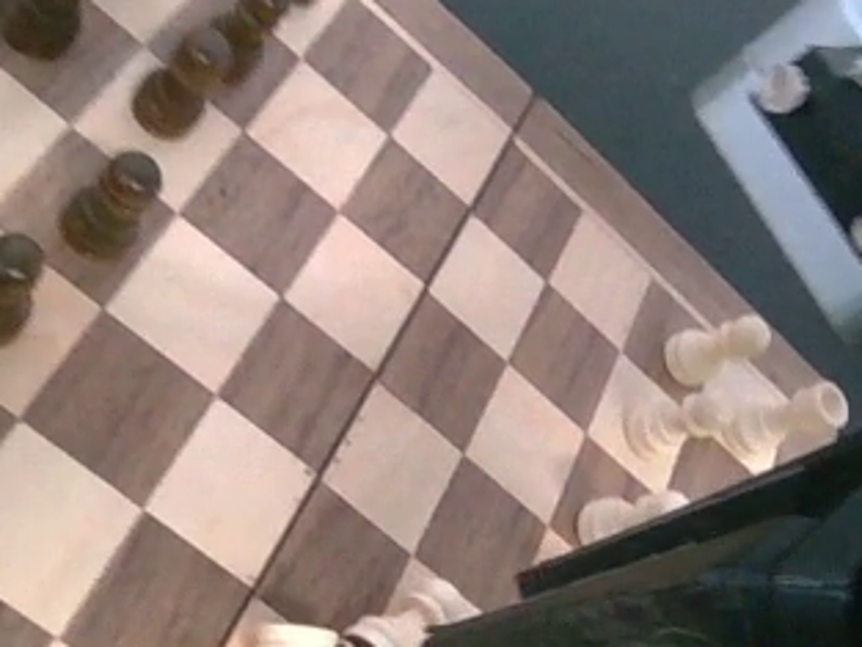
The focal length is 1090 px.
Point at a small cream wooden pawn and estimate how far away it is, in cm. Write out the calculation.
Location: (695, 353)
Edges: (671, 369), (760, 320)
Size in the image = √((760 − 671)² + (369 − 320)²) = 102 px
True size ≈ 2.7 cm
Distance = focal length × true size ÷ size in the image = 1090 × 2.7 ÷ 102 = 28.9 cm
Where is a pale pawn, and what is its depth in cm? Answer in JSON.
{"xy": [659, 422], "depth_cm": 28.5}
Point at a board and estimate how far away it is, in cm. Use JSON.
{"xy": [370, 345], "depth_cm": 25.6}
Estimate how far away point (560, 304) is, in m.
0.292
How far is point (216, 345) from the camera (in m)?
0.235
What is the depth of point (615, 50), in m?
0.380
